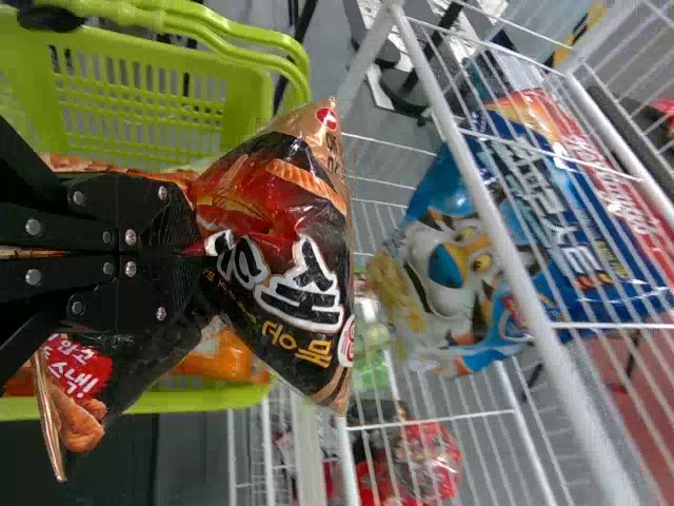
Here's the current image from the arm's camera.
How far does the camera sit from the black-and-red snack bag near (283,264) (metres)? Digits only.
0.178
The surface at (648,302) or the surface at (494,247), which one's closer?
surface at (494,247)
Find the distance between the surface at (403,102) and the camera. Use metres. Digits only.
2.204
